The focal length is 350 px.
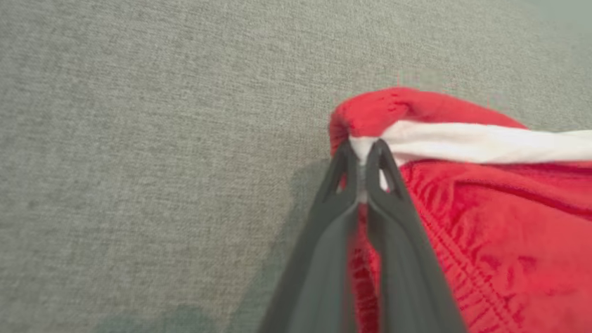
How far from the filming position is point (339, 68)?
0.167 m

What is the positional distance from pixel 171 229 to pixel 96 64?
70 millimetres

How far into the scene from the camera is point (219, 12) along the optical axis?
16.1 cm

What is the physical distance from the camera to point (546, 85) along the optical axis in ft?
0.702

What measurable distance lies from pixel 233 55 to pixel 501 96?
0.524 ft

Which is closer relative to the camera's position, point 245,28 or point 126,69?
point 126,69

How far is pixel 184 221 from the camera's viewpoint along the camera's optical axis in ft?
0.409

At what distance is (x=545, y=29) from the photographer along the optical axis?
259mm

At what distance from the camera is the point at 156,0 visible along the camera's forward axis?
0.508 ft

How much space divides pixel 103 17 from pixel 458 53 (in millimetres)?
188

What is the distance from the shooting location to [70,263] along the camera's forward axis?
11.4 cm

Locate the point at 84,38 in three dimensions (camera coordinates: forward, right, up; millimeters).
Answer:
(140, -82, 50)

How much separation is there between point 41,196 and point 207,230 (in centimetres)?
5.1

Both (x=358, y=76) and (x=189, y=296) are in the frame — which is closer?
(x=189, y=296)

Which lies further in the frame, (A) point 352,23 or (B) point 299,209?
(A) point 352,23

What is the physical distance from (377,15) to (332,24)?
0.115 ft

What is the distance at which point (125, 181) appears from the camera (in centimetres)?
12.5

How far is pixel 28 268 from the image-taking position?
111 mm

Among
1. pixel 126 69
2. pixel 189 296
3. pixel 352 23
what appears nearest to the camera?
pixel 189 296

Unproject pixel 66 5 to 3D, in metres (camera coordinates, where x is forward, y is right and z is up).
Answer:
(0.143, -0.092, 0.065)

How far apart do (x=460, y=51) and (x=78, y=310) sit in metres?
0.221

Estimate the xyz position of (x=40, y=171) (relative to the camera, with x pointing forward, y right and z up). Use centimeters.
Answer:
(12.0, -8.0, -0.1)

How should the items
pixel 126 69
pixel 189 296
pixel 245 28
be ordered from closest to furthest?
pixel 189 296 < pixel 126 69 < pixel 245 28
